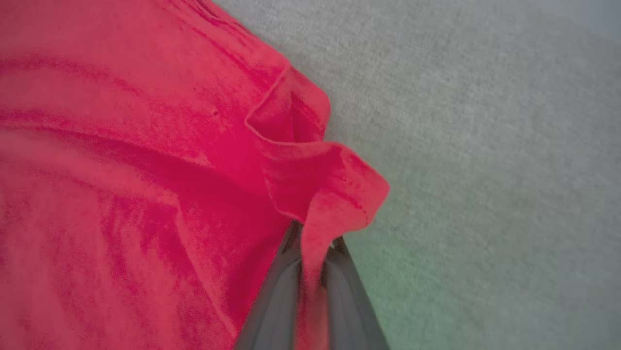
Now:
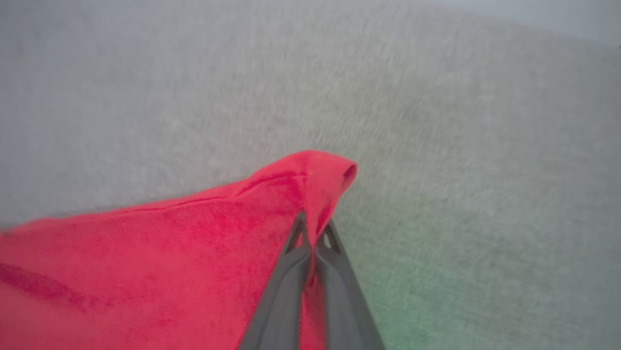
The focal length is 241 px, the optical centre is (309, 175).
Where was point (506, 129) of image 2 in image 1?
[485, 161]
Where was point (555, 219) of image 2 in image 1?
[510, 262]
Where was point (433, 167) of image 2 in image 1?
[398, 197]
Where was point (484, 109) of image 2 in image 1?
[468, 135]
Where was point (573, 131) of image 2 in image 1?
[556, 169]
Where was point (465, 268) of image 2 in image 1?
[410, 301]
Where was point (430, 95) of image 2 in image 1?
[411, 111]
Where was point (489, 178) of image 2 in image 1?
[454, 214]
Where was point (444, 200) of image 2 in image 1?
[403, 233]
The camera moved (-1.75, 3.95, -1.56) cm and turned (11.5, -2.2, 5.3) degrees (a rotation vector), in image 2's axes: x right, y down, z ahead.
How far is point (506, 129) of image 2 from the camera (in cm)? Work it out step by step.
Same point in image 1: (485, 161)
Lens distortion: small
Corrected for the turn = (485, 161) rotated by (-11.5, 2.2, -5.3) degrees = (500, 193)
Shift in y = 193 - 129 = 64 px
Pixels from centre = 193 - 175 = 18 px
Depth = (focal length × move down - pixels from centre × move ahead) / shift = (241 × 3.95 - 18 × (-1.56)) / 64 = (951.95 - (-28.08)) / 64 = 980.03 / 64 = 15.3 cm
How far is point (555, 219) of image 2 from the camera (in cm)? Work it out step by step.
Same point in image 1: (510, 262)
Lens distortion: too large to triangulate
Estimated depth ≈ 13.6 cm
